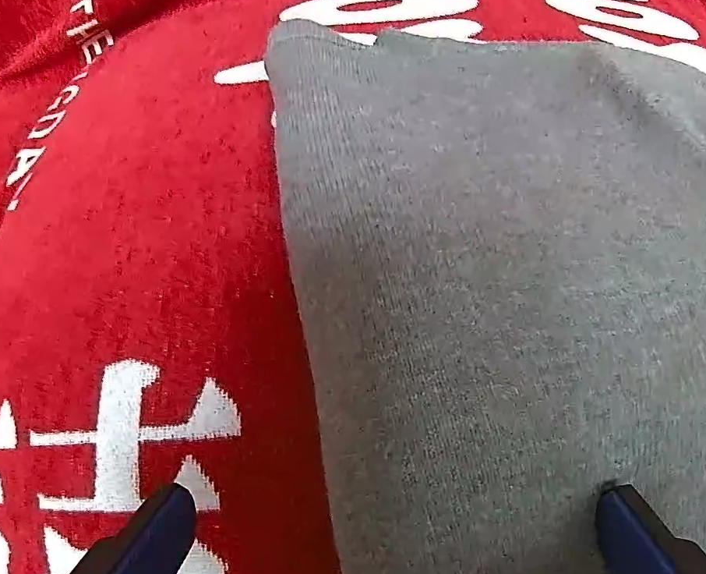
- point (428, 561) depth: 8.9 cm
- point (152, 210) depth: 21.2 cm
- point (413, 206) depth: 13.3 cm
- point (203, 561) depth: 13.9 cm
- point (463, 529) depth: 9.0 cm
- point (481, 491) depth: 9.4 cm
